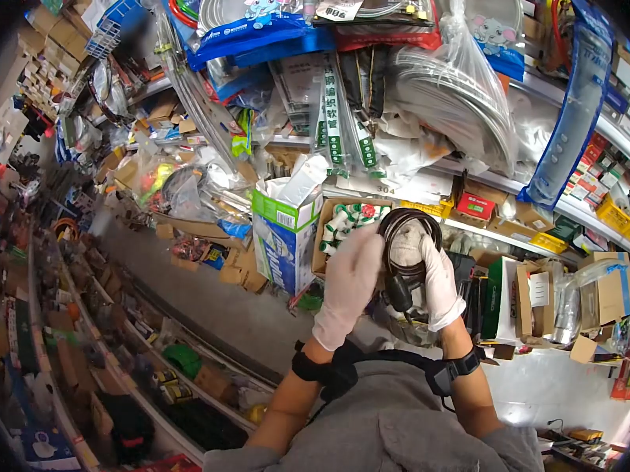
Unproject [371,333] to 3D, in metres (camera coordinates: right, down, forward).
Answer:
(0.317, 0.550, 1.267)

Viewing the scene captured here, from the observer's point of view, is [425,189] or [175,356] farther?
[175,356]

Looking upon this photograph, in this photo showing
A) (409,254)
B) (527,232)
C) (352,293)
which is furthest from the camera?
(527,232)

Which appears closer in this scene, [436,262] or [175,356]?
[436,262]

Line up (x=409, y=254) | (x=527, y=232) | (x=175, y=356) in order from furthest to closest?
(x=175, y=356)
(x=527, y=232)
(x=409, y=254)

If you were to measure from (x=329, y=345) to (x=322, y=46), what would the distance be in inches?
19.09

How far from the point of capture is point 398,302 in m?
0.30

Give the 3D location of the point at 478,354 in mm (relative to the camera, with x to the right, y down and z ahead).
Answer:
(239, 170, 262)

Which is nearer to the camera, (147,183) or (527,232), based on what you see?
(527,232)

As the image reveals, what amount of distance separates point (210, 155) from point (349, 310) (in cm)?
105.8

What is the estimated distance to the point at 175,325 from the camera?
123.0 cm

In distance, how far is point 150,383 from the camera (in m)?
0.69

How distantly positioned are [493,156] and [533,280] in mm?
606

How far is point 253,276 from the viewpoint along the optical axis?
4.118 feet

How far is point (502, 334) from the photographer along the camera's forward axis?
0.57 meters

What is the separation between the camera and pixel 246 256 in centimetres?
122.8

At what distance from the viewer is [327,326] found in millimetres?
284

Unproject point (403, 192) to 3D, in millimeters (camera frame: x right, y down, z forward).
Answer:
(328, -162, 844)

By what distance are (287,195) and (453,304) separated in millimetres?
683

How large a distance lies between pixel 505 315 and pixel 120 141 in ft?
7.50

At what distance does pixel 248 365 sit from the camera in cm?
126.2

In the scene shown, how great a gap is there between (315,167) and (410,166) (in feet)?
0.98

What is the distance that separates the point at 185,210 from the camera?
1.01m
